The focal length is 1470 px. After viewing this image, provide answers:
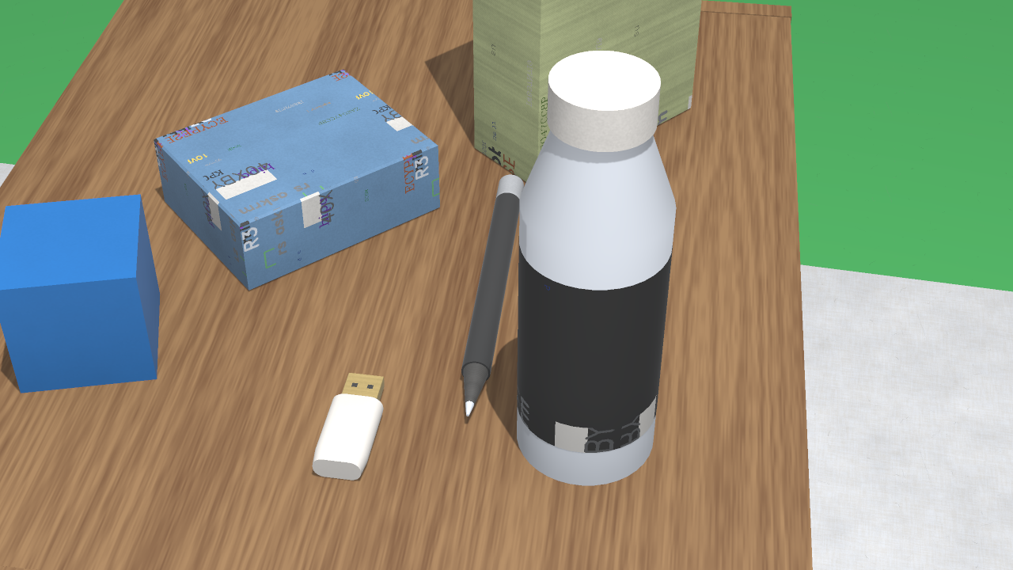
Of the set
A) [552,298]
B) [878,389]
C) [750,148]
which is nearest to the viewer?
[552,298]

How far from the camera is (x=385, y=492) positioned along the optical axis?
459mm

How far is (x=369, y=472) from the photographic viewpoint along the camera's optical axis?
18.32 inches

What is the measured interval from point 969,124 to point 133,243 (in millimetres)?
2827

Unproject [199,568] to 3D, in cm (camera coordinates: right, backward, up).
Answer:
(-9.1, -43.5, -8.4)

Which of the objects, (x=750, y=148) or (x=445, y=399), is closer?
(x=445, y=399)

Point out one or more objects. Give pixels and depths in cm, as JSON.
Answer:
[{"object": "pen", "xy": [491, 289], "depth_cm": 51.9}, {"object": "cube", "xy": [78, 293], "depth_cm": 46.9}]

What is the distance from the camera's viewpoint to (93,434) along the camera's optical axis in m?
0.478

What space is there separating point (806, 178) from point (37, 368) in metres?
2.560

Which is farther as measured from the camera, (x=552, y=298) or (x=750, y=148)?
(x=750, y=148)

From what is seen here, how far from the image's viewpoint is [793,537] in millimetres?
446

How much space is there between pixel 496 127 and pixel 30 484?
0.746ft

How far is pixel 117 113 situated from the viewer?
62.1 centimetres

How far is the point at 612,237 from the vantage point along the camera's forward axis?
0.400 meters

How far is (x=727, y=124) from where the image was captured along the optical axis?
61.7 centimetres

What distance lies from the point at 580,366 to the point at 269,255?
151 millimetres

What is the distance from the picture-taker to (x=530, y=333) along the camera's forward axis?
43.3 cm

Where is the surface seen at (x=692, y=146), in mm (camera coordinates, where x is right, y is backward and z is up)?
(77, -605, 57)
